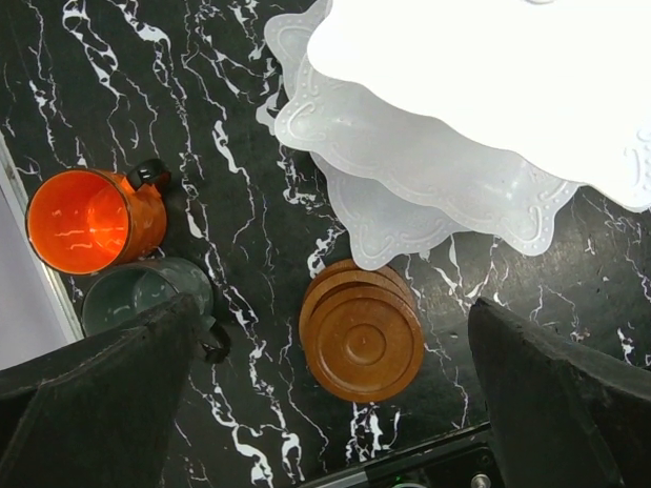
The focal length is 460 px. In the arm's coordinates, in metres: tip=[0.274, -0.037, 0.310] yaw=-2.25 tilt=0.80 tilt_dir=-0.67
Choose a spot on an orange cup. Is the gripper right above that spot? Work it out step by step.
Orange cup: pixel (95, 218)
Going straight down, the gripper lands at: (338, 241)
Offset right in the image: about -0.222 m
Offset up in the image: about 0.023 m
Image right, in the arm's axes = (cos(yaw), sin(yaw)) = (cos(-2.25), sin(-2.25)) = (-0.628, -0.778)
Image up, in the arm's axes = (-sin(yaw), cos(yaw)) = (0.778, -0.628)
Move = offset right * image right + offset up * image up = -0.222 * (-0.628, -0.778) + 0.023 * (0.778, -0.628) = (0.157, 0.158) m
Goal = tip + move = (0.274, -0.037) + (0.157, 0.158) = (0.431, 0.121) m
Length of the move = sqrt(0.157^2 + 0.158^2) = 0.223 m
Lined up (within 0.02 m)? 0.223 >= 0.02, so no
